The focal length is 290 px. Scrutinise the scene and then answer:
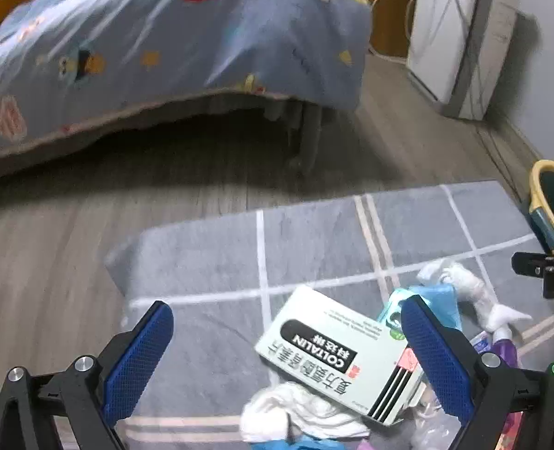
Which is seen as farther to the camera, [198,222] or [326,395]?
[198,222]

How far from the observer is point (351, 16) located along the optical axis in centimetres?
43.9

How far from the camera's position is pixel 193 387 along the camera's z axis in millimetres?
209

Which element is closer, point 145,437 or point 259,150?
point 145,437

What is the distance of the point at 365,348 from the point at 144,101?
24.81 inches

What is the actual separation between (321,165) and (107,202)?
57.3 cm

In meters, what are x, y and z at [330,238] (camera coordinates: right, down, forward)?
(0.057, 0.015, 0.300)

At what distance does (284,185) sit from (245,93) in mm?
233

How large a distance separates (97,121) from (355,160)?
0.68 metres

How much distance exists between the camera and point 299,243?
11.72 inches

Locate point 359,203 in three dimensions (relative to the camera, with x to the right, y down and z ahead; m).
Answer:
(0.098, -0.026, 0.328)

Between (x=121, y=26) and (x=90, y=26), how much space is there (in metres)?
0.09

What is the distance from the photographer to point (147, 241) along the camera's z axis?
301mm

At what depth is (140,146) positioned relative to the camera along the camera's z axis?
2.620 feet

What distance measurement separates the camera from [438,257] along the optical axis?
0.28 m

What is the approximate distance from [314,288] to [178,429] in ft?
0.60

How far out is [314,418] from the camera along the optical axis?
18.7 centimetres

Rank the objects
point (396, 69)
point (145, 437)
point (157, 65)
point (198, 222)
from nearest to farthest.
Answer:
1. point (145, 437)
2. point (198, 222)
3. point (157, 65)
4. point (396, 69)

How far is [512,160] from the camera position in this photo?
0.74m

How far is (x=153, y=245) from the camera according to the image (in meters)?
0.30

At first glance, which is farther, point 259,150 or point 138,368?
point 259,150

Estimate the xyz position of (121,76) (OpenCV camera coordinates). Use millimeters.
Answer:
(-349, -327, 503)

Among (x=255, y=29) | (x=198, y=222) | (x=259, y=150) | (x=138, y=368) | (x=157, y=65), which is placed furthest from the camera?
(x=259, y=150)
